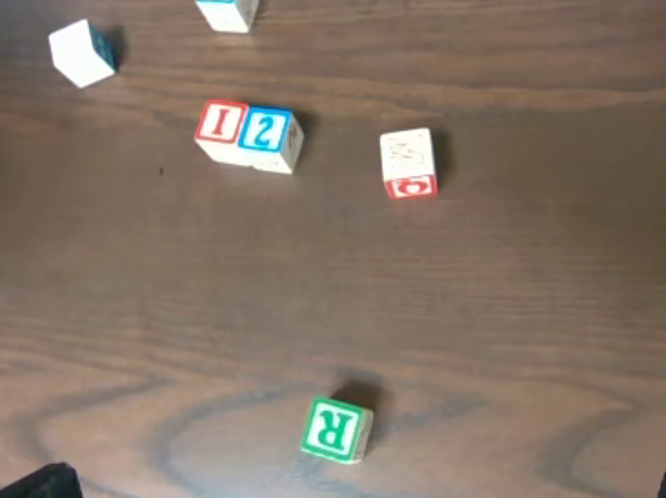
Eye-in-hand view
how wide would u say the green-edged cube is
Roughly is fine. 3 cm.
Let me know the depth of the green-edged cube. Roughly is fine. 31 cm.
